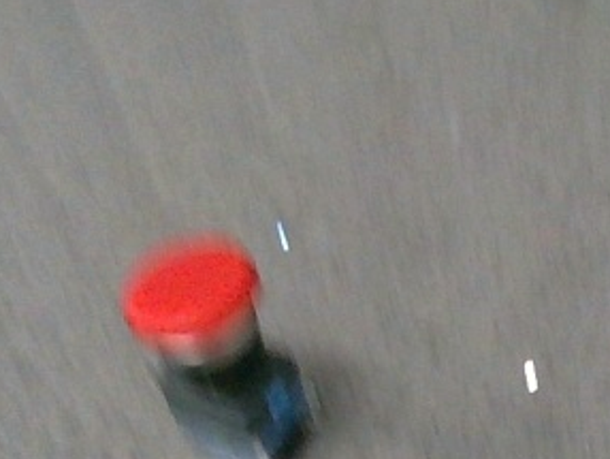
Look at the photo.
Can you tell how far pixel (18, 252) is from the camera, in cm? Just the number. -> 39.2
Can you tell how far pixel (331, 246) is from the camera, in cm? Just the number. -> 35.7
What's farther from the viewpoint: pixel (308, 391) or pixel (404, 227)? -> pixel (404, 227)
